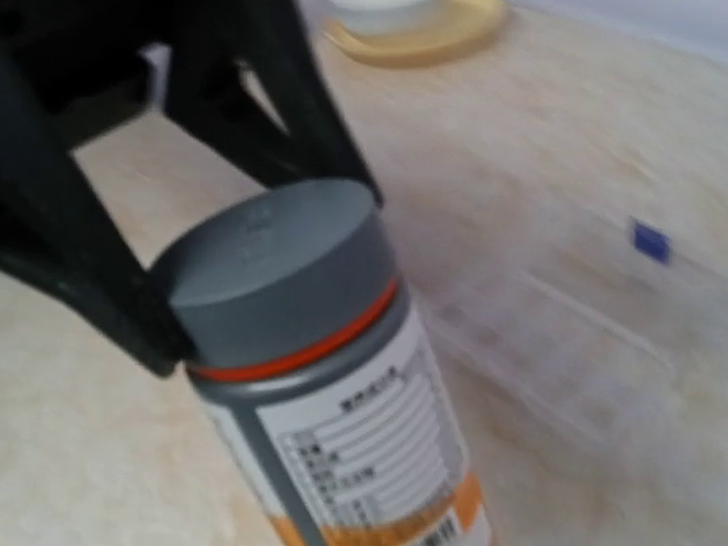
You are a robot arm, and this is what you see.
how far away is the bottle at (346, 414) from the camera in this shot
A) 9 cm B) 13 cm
B

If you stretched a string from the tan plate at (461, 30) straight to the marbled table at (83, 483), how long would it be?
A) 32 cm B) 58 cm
B

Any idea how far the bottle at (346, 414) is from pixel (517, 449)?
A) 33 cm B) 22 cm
B

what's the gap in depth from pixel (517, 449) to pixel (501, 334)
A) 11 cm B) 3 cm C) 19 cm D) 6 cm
D

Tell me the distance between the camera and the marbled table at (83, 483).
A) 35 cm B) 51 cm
A

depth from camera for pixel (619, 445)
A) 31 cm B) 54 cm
A

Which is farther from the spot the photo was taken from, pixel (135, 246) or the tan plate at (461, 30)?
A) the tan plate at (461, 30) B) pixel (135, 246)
A

